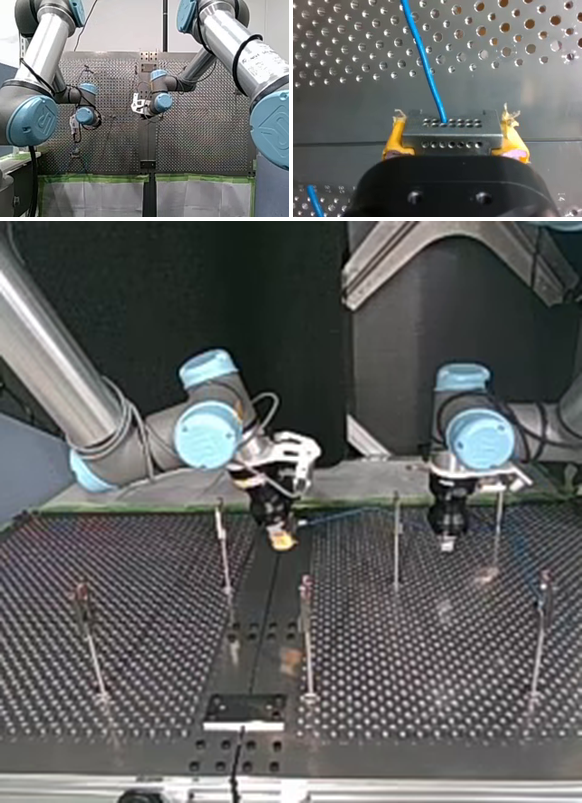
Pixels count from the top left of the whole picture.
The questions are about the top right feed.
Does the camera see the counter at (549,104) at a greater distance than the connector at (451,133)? Yes.
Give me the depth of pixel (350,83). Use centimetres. 31.4 centimetres.
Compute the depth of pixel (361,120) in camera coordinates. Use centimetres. 32.0 centimetres.
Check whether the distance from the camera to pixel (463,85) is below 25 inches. Yes.
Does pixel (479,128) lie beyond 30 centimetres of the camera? No.
